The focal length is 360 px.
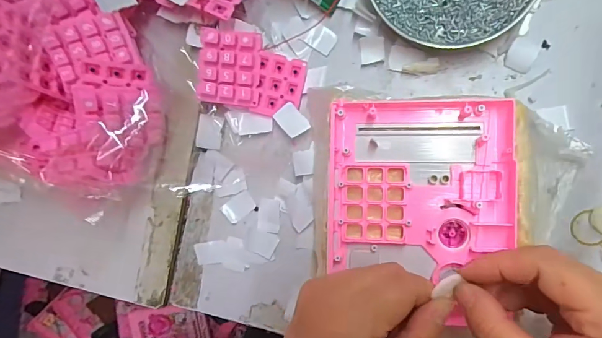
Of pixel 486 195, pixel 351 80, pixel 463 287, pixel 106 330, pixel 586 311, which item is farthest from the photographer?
pixel 106 330

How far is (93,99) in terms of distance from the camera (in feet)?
0.946

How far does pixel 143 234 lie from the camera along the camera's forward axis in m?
0.345

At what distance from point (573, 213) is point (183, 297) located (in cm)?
33.9

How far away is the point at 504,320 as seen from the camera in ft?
0.563

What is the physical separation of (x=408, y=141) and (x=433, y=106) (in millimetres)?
32

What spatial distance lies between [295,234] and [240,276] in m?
0.061

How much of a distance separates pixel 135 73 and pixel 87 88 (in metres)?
0.034

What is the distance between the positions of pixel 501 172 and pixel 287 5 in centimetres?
22.6

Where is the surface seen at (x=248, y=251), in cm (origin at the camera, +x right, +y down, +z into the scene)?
(-4.4, 7.3, 32.3)

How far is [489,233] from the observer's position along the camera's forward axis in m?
0.253

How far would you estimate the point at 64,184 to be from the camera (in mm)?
296

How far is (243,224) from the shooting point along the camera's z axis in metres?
0.329

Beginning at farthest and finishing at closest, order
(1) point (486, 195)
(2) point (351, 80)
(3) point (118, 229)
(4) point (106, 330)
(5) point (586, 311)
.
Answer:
(4) point (106, 330), (3) point (118, 229), (2) point (351, 80), (1) point (486, 195), (5) point (586, 311)

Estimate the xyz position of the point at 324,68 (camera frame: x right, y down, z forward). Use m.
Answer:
(0.022, -0.086, 0.318)

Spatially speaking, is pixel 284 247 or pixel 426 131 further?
pixel 284 247

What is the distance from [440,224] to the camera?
0.263 meters

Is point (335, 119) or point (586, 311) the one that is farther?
point (335, 119)

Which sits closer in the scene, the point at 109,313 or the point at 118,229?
the point at 118,229

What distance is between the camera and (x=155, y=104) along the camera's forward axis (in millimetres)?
311

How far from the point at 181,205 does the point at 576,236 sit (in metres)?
0.332

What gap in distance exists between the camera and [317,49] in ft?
1.047

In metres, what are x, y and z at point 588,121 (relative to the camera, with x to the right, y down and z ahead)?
(0.230, -0.038, 0.269)
